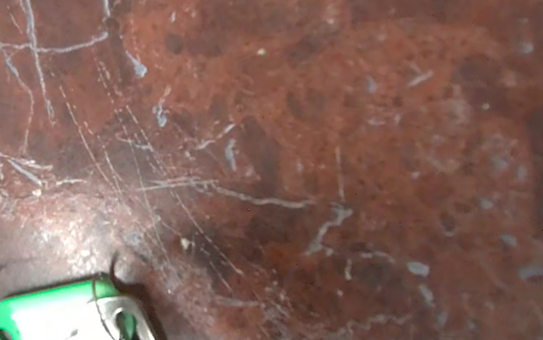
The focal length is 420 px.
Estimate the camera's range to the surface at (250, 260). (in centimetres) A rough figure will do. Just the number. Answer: 11
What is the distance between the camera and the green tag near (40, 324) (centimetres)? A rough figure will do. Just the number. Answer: 11
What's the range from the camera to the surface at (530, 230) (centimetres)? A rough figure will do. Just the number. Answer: 11
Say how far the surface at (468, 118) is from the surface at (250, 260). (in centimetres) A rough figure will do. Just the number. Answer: 6
